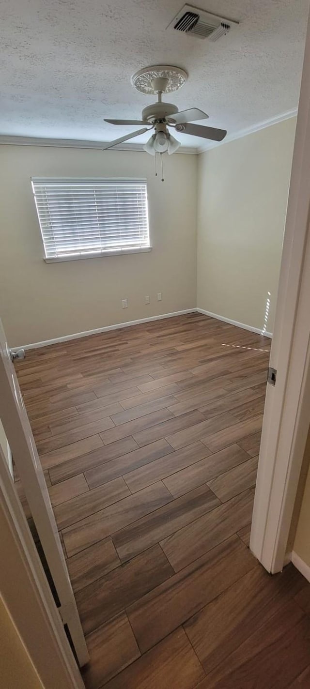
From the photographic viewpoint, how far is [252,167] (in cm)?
338

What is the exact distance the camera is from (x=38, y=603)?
22.2 inches

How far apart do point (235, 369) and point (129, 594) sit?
215 cm

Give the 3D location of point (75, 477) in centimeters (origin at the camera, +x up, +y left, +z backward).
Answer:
(-84, 50, -178)

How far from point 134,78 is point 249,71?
2.63 ft

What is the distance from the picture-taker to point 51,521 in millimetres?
837

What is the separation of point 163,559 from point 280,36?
2.86 metres

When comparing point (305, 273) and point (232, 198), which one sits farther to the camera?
point (232, 198)

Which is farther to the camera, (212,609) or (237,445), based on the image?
(237,445)

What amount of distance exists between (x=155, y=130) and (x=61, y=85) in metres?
0.71

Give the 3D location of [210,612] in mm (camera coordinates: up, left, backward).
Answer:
(-1053, -220, -1109)

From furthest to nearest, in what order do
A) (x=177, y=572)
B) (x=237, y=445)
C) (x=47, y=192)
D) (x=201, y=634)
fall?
(x=47, y=192) > (x=237, y=445) > (x=177, y=572) > (x=201, y=634)

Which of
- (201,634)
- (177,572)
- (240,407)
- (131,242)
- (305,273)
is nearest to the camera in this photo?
(305,273)

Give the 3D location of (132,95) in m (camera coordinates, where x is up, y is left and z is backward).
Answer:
(1.97, 0.18, -2.23)

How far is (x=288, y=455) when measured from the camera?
3.27 ft

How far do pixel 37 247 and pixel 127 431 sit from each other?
2608mm

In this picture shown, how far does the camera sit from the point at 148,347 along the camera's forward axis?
3607 mm

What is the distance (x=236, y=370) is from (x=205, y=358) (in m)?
0.42

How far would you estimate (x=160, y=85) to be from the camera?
80.4 inches

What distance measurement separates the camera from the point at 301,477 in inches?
42.2

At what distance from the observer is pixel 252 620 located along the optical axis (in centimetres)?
108

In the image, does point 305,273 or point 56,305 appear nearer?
point 305,273

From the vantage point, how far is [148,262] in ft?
14.0
